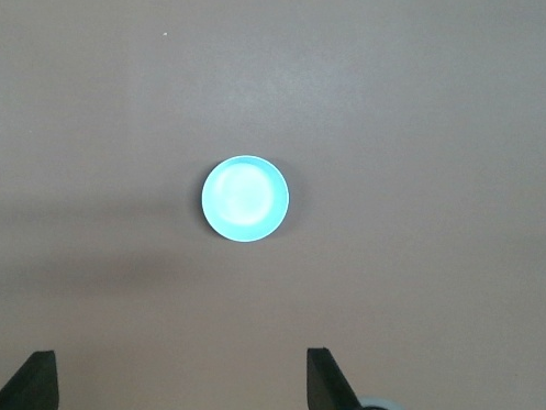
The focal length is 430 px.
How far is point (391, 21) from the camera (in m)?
0.591
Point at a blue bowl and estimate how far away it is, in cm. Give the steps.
Location: (245, 189)
Endpoints: (202, 198), (288, 198)
Apparent size = 288 - 202 = 86 px
Actual size ≈ 12.2 cm
Depth = focal length * actual size / apparent size = 430 * 12.2 / 86 = 61.0 cm
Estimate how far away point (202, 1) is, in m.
0.584
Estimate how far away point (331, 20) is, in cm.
59.0
